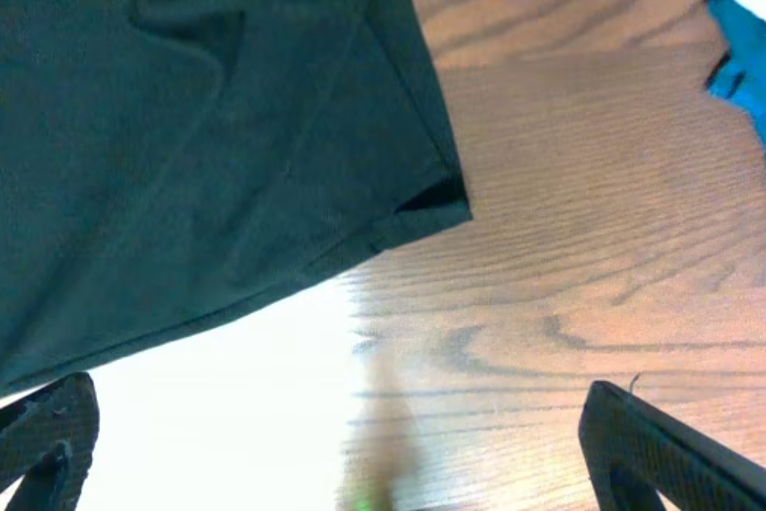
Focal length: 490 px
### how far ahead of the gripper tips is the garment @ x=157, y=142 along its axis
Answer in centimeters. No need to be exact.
22 cm.

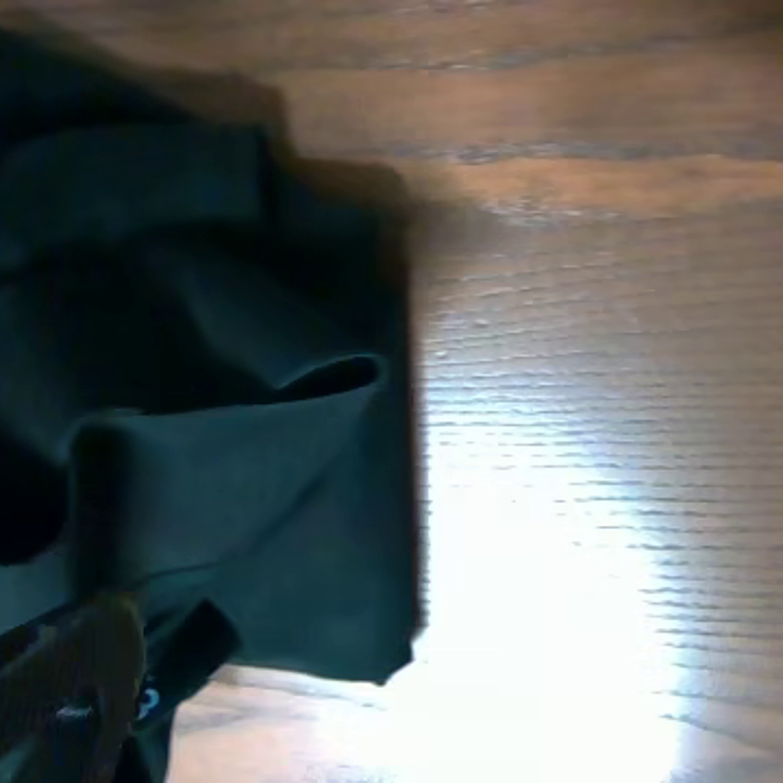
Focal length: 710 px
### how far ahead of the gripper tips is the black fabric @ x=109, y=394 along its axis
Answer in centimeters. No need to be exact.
8 cm.

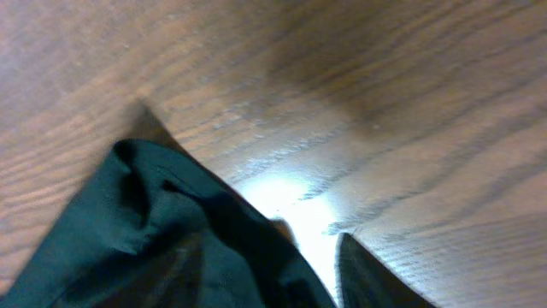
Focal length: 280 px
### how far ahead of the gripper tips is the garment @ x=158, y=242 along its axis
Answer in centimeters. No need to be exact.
5 cm.

